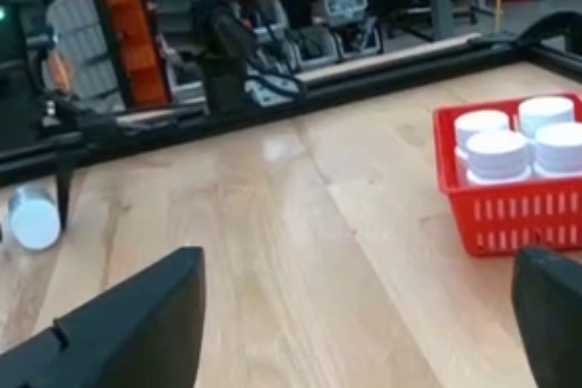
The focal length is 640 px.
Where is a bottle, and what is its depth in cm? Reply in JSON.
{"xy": [32, 219], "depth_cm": 55.5}
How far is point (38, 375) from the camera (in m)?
0.06
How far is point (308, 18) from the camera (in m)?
2.39
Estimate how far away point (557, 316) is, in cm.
9.0
